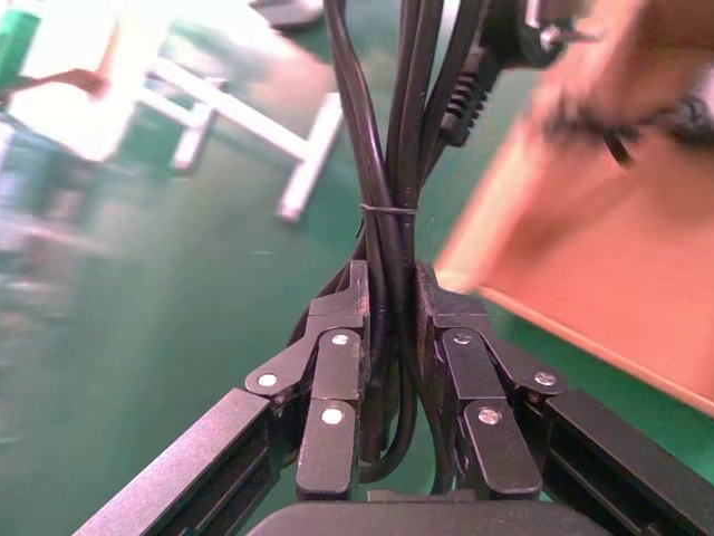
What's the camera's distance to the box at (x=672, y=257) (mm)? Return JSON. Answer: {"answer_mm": 340}
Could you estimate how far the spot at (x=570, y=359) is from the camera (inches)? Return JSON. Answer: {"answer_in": 14.4}
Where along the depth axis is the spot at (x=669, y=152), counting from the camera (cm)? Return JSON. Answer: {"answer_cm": 35.7}
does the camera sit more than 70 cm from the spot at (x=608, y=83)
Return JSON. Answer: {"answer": false}
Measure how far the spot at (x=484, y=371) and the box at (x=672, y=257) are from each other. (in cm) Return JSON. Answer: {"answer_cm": 30.7}
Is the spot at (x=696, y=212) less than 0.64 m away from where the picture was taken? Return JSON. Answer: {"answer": true}
